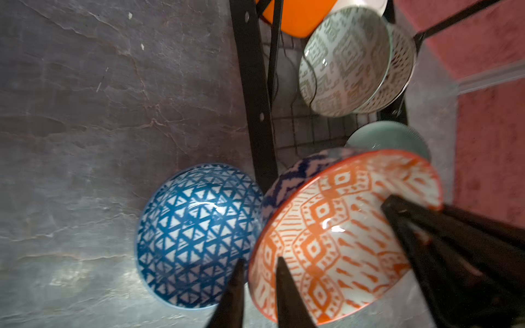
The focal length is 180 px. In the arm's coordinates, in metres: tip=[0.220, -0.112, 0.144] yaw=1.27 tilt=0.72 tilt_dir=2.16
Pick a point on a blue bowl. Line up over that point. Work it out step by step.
Blue bowl: at (196, 236)
Where the gripper would land: (207, 224)
Gap right in the picture ≈ -0.011 m
Gap up in the picture ≈ -0.010 m
Picture right, in the arm's axes = (cos(yaw), sin(yaw)) = (cos(1.27), sin(1.27)) = (0.296, 0.955)
Picture up, in the arm's axes = (-sin(yaw), cos(yaw)) = (-0.955, 0.296)
Move = gap right * picture right + gap up * picture up = -0.011 * (0.296, 0.955) + (-0.010) * (-0.955, 0.296) = (0.006, -0.013) m
Target = tip + move = (0.220, -0.112) + (0.006, -0.013) = (0.226, -0.125) m
Length of the move = sqrt(0.006^2 + (-0.013)^2) = 0.014 m
Lined up before the move (within 0.02 m)? 0.014 < 0.02, so yes
